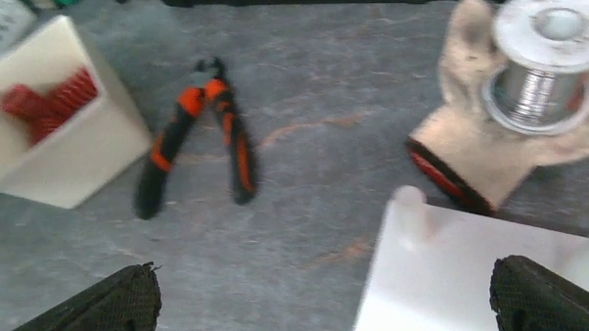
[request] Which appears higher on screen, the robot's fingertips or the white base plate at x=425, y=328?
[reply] The robot's fingertips are higher in the shot.
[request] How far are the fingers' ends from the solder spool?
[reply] Something like 191 mm.
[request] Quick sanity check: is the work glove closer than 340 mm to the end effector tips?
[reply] Yes.
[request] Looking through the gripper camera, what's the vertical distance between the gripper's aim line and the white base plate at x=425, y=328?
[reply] It's 99 mm down.
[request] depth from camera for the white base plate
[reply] 196 mm or so.
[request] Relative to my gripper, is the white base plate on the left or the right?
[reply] Right, I think.
